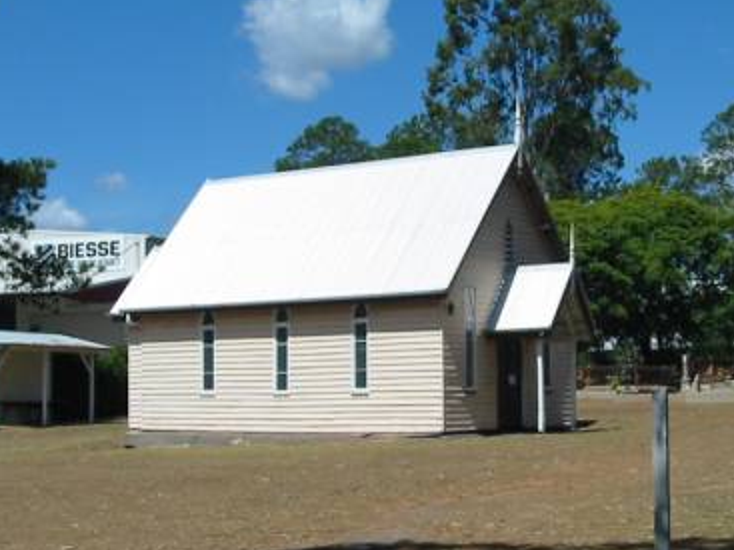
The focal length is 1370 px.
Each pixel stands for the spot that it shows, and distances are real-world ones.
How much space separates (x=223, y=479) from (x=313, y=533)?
299 inches

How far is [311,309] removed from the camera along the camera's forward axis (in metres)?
34.3

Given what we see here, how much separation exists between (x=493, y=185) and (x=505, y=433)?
6286mm

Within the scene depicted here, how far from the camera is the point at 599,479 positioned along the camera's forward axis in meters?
19.8

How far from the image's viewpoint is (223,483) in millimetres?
21468

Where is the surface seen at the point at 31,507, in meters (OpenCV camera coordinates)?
(-4.42, 3.06, 18.40)

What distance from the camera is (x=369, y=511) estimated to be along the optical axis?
667 inches

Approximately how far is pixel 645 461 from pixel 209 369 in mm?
16273

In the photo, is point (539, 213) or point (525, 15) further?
point (525, 15)

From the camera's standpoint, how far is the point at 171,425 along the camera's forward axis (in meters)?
36.7

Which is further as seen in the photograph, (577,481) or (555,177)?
(555,177)

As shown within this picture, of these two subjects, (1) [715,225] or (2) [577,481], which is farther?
(1) [715,225]

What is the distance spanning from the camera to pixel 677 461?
74.5 ft

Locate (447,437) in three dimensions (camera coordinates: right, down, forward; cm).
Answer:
(188, 381, 3223)

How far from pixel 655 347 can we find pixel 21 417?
3248cm

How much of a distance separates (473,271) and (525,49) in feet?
111

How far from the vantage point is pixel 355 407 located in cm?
3368

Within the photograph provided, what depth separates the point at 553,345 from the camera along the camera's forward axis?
36.0 meters

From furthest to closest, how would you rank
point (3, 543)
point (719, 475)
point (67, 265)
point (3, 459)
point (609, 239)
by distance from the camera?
point (609, 239) > point (67, 265) > point (3, 459) > point (719, 475) > point (3, 543)

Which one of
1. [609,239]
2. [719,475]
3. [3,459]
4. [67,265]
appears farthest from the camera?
[609,239]

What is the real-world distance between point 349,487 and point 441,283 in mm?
12315

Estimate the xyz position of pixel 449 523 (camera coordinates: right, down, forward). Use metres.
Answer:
(0.92, 2.77, 15.31)

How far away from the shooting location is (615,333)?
65749mm
